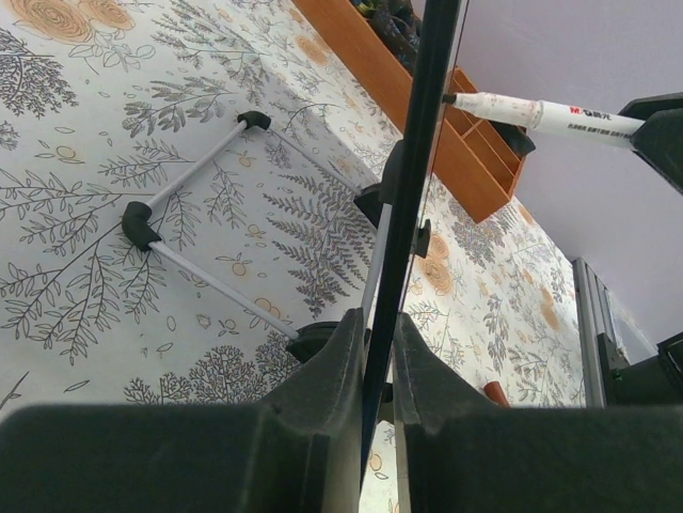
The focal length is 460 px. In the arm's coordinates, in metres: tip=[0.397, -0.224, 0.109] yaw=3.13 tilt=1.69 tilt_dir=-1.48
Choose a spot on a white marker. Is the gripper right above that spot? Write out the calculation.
White marker: pixel (543, 117)
Where the gripper would land: (224, 438)
Gap right in the picture ~ 0.008 m
Gap up in the picture ~ 0.048 m
Picture right, in the arm's axes = (cos(yaw), sin(yaw)) = (cos(3.13), sin(3.13)) = (-1.000, 0.012)
Picture up, in the arm's axes = (-sin(yaw), cos(yaw)) = (-0.012, -1.000)
Move = gap right * picture right + gap up * picture up = 0.008 * (-1.000, 0.012) + 0.048 * (-0.012, -1.000) = (-0.009, -0.048) m
Target = tip + move = (0.397, -0.224) + (-0.009, -0.048) = (0.388, -0.272) m
Length of the move = sqrt((-0.009)**2 + (-0.048)**2) = 0.049 m
Lined up (within 0.02 m)? 0.049 >= 0.02, so no
